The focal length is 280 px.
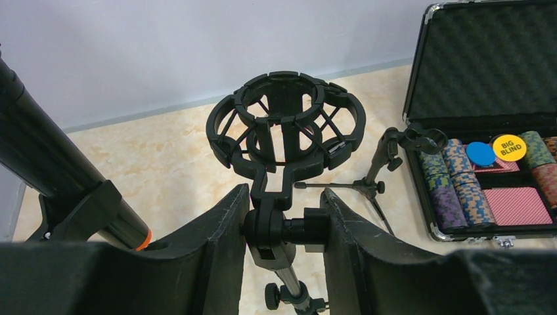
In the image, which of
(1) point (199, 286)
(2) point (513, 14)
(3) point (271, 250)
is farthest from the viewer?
(2) point (513, 14)

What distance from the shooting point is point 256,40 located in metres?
0.577

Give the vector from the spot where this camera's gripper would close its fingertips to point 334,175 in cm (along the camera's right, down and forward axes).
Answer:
(9.6, 1.5, 38.7)

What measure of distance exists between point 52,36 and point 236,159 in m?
0.528

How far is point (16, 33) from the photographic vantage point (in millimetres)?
460

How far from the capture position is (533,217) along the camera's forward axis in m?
0.456

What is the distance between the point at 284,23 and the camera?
562 mm

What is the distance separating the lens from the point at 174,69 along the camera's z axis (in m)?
0.588

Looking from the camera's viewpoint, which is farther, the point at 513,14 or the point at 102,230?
the point at 513,14

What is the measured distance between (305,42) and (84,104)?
1.616ft

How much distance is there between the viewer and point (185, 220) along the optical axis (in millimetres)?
501

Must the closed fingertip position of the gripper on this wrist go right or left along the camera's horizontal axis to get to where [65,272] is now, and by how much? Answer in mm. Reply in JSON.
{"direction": "left", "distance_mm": 25}

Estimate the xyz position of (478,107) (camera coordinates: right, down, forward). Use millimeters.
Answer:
(369, -94, 530)

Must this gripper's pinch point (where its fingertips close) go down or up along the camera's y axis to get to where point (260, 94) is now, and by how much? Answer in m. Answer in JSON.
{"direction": "up", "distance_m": 0.059}

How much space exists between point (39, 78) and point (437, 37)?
2.348ft

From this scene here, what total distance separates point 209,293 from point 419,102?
544 mm

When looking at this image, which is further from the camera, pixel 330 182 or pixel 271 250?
pixel 330 182

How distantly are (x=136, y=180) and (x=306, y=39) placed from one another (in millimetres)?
450

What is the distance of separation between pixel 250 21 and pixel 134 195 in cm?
39.6

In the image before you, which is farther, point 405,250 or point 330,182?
point 330,182

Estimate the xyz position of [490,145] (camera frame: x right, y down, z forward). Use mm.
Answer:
(391, -23, 528)

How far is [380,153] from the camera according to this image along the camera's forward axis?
0.379 m

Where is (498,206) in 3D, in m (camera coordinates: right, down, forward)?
(0.359, 0.081, 0.467)

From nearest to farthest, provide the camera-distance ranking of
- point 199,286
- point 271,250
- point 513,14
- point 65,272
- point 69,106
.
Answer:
point 65,272
point 199,286
point 271,250
point 513,14
point 69,106

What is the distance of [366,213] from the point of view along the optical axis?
494 millimetres

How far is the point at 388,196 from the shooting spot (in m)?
0.509

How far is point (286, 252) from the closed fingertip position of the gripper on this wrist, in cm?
3.3
